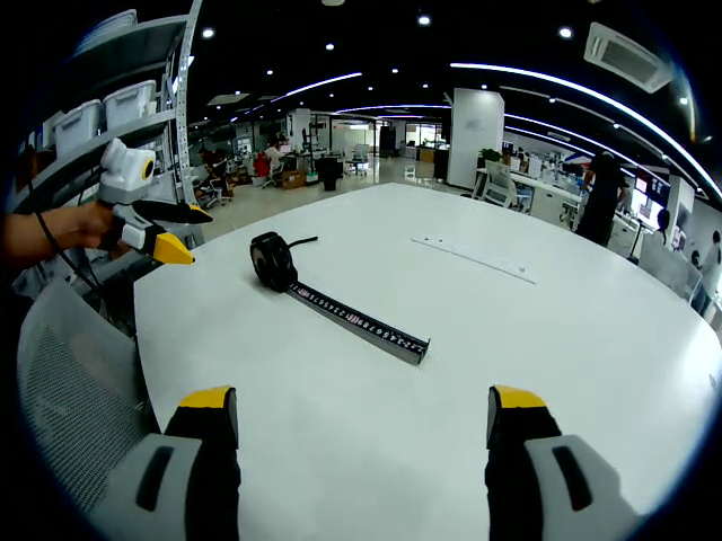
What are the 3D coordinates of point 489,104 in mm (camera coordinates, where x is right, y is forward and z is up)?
(2758, 3704, 3852)

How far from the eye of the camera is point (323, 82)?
4006 millimetres

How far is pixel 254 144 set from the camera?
16.295 ft

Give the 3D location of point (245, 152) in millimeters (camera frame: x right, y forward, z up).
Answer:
(-3022, 4906, 3176)

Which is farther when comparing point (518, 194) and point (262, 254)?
point (518, 194)

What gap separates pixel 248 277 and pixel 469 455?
1.404 ft

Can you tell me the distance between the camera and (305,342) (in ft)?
0.93

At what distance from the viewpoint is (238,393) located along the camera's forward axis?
0.21 metres

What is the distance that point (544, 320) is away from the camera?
0.30 metres

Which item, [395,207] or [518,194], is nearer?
[395,207]

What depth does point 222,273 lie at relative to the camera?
420mm

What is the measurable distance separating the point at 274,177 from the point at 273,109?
7.792 ft

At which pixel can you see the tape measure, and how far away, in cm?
[272, 259], 34.4 cm

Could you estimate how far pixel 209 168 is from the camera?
3439mm

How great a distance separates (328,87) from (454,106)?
3.06 meters

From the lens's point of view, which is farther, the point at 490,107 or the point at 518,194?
the point at 490,107

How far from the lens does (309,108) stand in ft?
16.76

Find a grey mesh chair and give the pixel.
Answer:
(68, 373)

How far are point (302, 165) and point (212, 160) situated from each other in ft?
6.51
